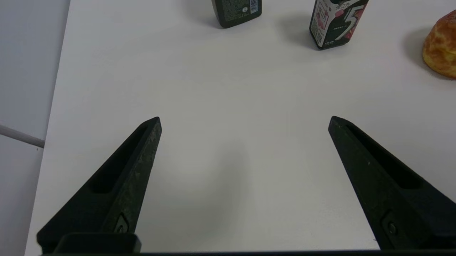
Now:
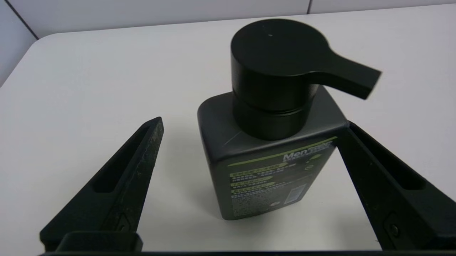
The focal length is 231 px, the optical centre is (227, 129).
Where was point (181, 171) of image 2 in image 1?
[196, 12]
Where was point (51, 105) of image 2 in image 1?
out of view
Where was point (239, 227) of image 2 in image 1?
[230, 30]
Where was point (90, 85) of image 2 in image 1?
out of view
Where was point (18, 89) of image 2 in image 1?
out of view
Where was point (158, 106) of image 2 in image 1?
out of view
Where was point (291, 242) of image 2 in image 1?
[257, 32]
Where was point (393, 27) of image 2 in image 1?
out of view
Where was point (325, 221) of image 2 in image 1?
[275, 21]
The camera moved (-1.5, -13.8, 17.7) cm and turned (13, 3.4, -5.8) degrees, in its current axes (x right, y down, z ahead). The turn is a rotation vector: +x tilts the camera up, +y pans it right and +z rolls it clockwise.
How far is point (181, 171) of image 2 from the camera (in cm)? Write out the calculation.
Match in image 1: (196, 12)
Lens distortion: small
With the camera's turn undone = (196, 12) rotated by (-13, -3.4, 5.8) degrees = (194, 68)
Shift in y = 68 - 171 = -103 px
Pixels from centre = 68 - 129 = -61 px
Depth = (focal length * move down - pixels from centre * move ahead) / shift = (231 * (-13.8) - (-61) * 17.7) / (-103) = (-3187.8 - (-1079.7)) / (-103) = -2108.1 / (-103) = 20.5 cm
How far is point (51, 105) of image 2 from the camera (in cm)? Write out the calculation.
Match in image 1: out of view, so can't triangulate
Depth by eye: about 25.9 cm
